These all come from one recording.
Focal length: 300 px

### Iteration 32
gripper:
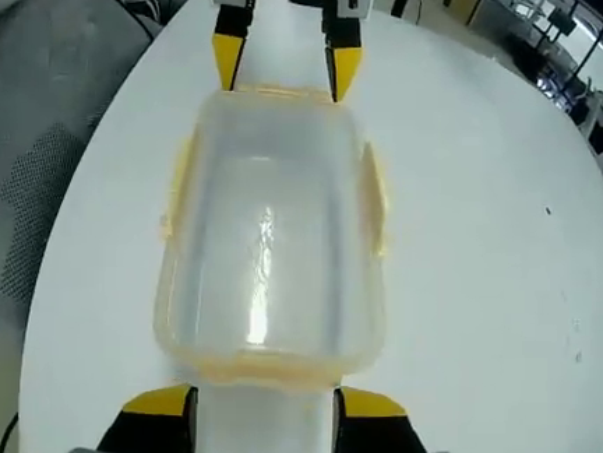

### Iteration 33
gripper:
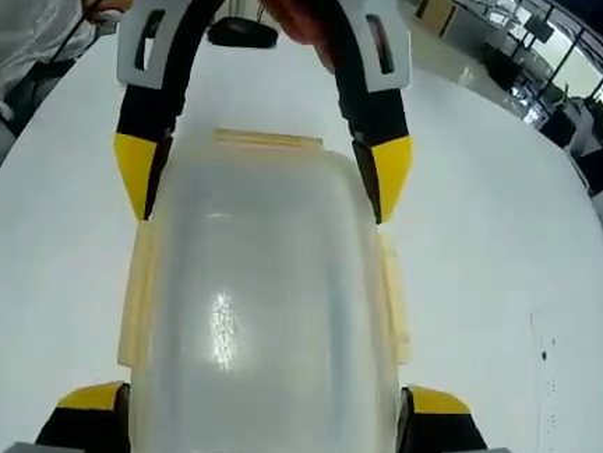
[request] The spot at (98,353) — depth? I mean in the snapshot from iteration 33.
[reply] 14.0 cm
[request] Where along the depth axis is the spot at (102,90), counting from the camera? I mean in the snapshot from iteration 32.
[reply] 27.9 cm
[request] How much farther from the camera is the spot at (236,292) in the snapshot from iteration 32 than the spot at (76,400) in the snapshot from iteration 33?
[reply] 13.4 cm
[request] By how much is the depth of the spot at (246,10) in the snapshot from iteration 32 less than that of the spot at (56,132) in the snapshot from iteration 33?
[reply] 6.6 cm
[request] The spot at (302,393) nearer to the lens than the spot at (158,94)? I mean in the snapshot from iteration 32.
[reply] Yes
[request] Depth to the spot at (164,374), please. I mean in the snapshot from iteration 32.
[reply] 16.2 cm
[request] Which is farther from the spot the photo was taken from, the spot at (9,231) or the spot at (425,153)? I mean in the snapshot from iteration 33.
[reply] The spot at (425,153)
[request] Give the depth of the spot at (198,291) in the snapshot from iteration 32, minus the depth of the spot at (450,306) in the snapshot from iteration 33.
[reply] -3.0 cm
